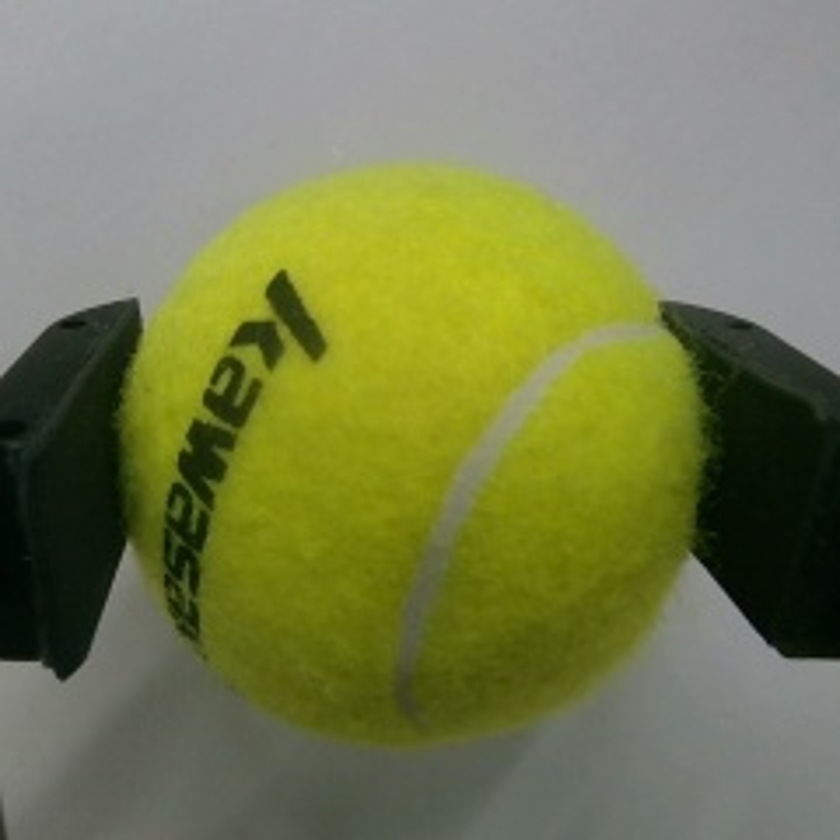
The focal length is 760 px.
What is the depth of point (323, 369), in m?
0.073
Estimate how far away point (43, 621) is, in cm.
8.0
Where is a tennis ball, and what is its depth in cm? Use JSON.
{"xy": [411, 411], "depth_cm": 7.1}
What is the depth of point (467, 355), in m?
0.071
